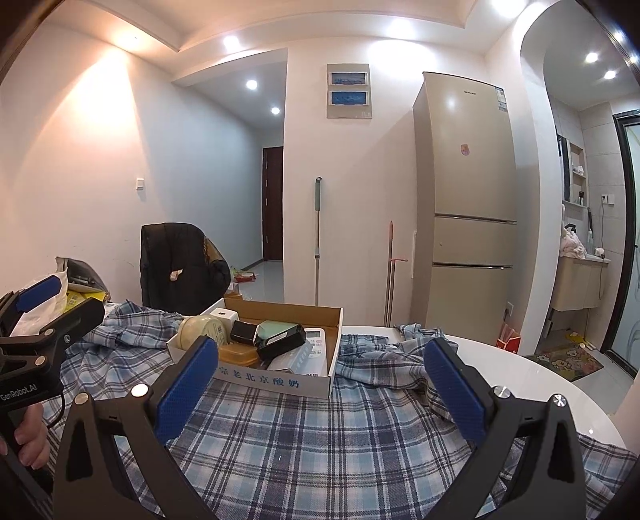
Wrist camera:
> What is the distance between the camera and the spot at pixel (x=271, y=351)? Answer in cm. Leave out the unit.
31.4
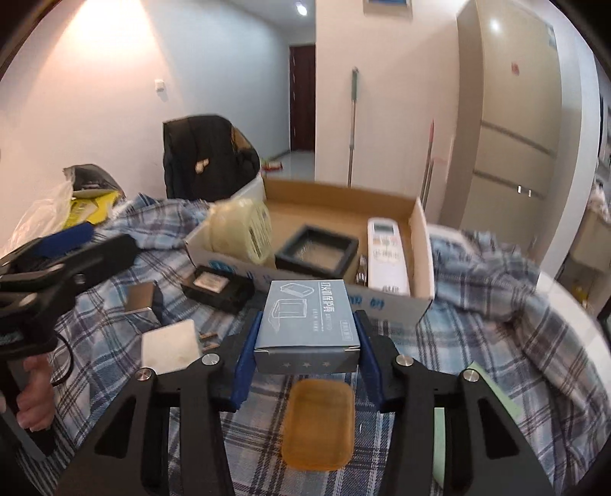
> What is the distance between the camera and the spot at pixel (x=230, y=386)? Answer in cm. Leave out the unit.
6.6
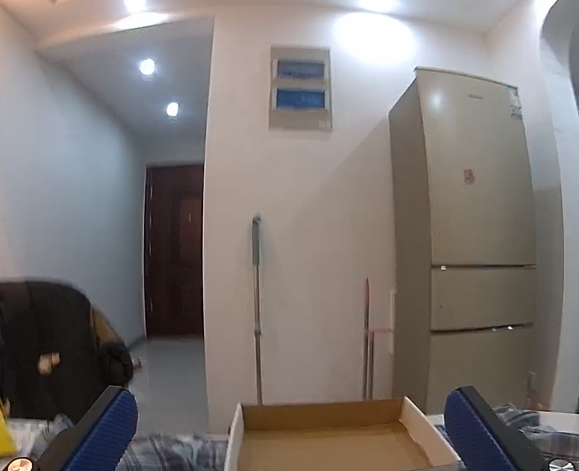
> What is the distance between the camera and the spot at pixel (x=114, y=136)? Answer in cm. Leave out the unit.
342.6
